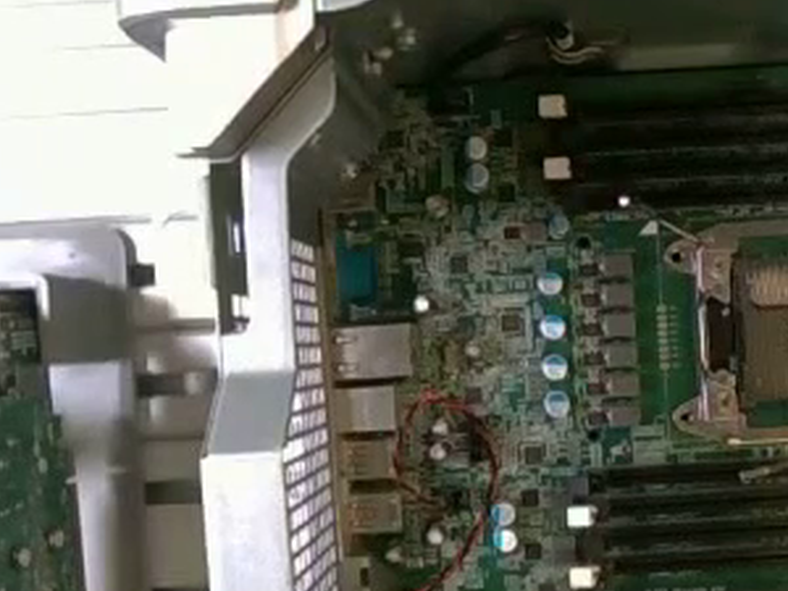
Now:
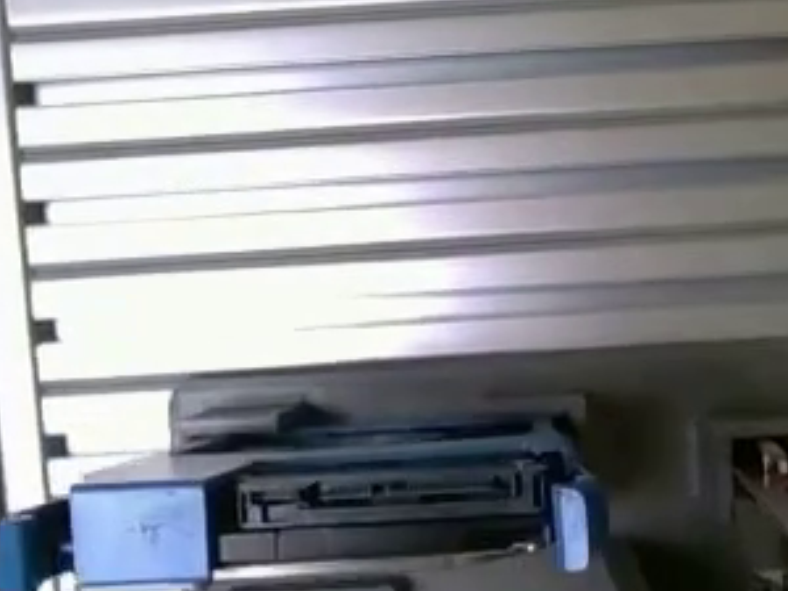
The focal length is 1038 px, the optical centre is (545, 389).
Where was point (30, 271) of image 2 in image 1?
out of view
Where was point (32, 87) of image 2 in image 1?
out of view
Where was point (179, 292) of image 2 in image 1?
out of view
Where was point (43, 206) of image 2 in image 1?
out of view
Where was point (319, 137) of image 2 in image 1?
out of view
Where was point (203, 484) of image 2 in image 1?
out of view
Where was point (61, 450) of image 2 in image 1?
out of view
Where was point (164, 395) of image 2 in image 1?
out of view
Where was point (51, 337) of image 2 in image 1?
out of view
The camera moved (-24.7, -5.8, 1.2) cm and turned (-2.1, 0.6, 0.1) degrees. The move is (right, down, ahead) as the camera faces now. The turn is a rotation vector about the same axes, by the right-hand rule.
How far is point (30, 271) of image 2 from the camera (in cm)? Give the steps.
Same point in image 1: out of view, so can't triangulate
Depth: about 35.6 cm
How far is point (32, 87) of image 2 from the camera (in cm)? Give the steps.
Same point in image 1: out of view, so can't triangulate
Depth: about 35.1 cm
